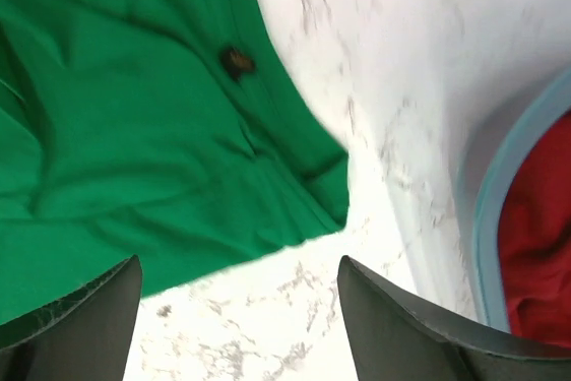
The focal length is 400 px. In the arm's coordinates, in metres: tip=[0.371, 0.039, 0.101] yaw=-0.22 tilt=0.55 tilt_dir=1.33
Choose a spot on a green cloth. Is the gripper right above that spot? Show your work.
Green cloth: pixel (90, 136)
Spot straight below the gripper: (238, 203)
Offset right in the image ~ -0.081 m
Offset up in the image ~ 0.039 m
Image right, in the arm's axes = (cos(yaw), sin(yaw)) = (cos(-0.22), sin(-0.22)) = (0.976, -0.218)
Image up, in the arm's axes = (-sin(yaw), cos(yaw)) = (0.218, 0.976)
Move = offset right * image right + offset up * image up = -0.081 * (0.976, -0.218) + 0.039 * (0.218, 0.976) = (-0.071, 0.056) m
Goal = tip + move = (0.371, 0.039) + (-0.071, 0.056) = (0.300, 0.095) m
Distance to move = sqrt((-0.071)**2 + 0.056**2) = 0.090 m
Lined up (within 0.02 m)? 0.090 >= 0.02, so no
